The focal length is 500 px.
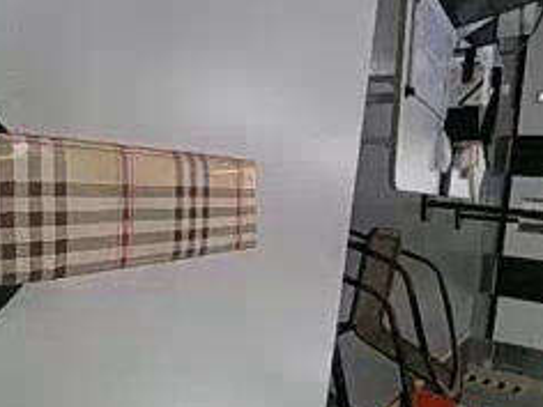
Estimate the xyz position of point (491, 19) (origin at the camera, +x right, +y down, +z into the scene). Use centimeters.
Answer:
(55.7, -47.1, 133.8)

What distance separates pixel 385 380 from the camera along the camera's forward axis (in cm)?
430.7

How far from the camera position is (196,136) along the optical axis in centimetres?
31.1

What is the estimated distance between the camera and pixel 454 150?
4.955 feet

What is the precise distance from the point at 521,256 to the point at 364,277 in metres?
8.230

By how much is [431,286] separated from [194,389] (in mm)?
5351

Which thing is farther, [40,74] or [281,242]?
[281,242]

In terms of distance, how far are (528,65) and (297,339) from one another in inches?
403.59

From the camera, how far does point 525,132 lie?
925.7 cm

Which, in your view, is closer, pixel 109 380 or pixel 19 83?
pixel 19 83

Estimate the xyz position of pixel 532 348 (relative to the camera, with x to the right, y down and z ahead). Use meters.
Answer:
(4.321, 2.426, 8.658)

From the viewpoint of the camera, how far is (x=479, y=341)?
29.229 ft

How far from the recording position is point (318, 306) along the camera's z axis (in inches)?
19.78

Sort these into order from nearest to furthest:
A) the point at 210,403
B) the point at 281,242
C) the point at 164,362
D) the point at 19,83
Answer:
the point at 19,83 < the point at 164,362 < the point at 210,403 < the point at 281,242

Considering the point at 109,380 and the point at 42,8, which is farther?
the point at 109,380

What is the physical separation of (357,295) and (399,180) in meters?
0.793

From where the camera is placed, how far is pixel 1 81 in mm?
196

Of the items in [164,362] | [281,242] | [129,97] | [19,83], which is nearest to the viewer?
[19,83]

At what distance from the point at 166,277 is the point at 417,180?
1.013m

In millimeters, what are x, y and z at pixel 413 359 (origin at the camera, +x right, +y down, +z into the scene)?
(471, 529, 1720)

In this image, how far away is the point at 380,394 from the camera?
4.251 metres

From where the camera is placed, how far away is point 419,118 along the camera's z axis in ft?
3.898

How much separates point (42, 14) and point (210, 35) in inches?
4.82
